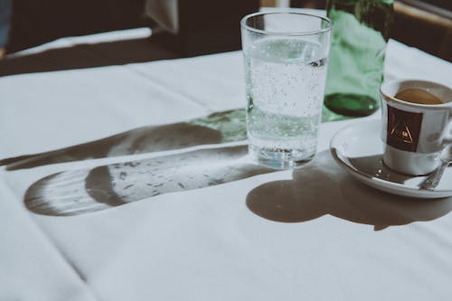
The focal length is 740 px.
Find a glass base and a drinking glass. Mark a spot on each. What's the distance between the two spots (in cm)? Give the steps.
Glass base: pixel (280, 157), depth ≈ 57.8 cm
Drinking glass: pixel (284, 84), depth ≈ 56.0 cm
Gap across the image ≈ 5.6 cm
Depth gap = 57.8 - 56.0 = 1.8 cm
Distance = √(gap across the image² + depth gap²) = √(5.6² + 1.8²) = 5.9 cm
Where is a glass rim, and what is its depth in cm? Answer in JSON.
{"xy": [286, 33], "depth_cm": 53.2}
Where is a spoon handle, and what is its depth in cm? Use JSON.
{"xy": [435, 176], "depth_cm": 54.4}
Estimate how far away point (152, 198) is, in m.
0.548
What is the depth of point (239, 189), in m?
0.553
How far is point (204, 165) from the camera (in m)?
0.587
